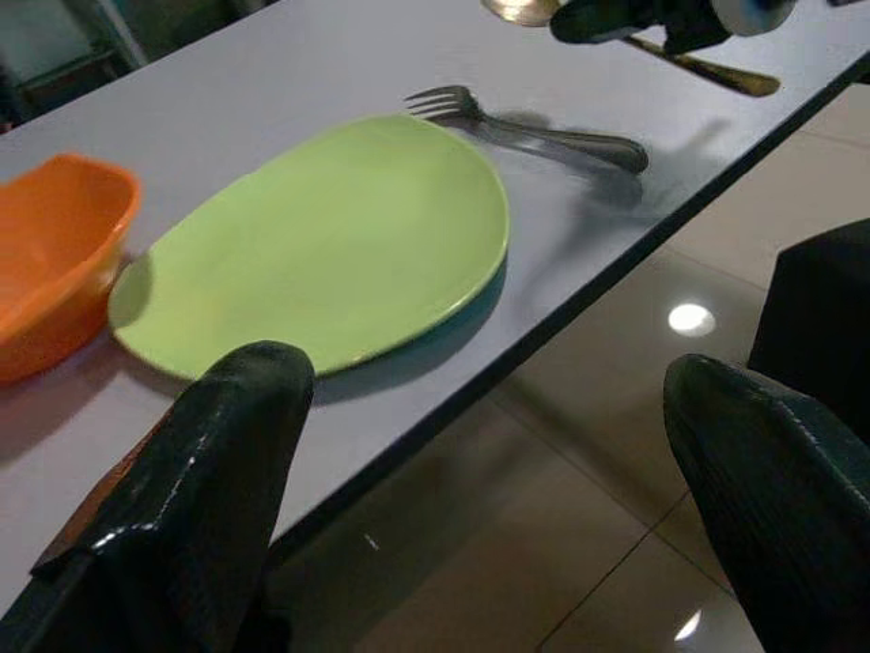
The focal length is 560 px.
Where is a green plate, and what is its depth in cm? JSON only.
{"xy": [336, 252], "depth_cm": 29.8}
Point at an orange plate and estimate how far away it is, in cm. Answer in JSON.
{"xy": [68, 211], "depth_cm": 34.1}
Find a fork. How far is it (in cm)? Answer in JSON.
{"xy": [439, 102], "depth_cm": 38.2}
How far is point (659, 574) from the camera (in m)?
0.76
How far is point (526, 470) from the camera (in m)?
0.88
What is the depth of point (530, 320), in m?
0.23
